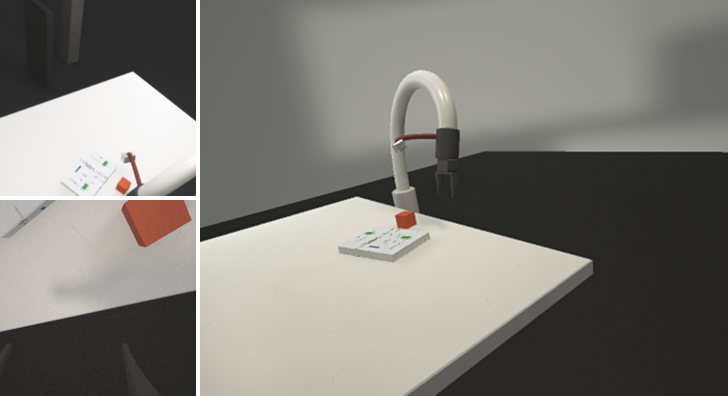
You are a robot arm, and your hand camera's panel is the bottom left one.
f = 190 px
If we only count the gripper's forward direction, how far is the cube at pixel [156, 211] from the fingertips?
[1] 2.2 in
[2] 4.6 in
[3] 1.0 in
1
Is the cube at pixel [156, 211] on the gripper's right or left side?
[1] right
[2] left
1
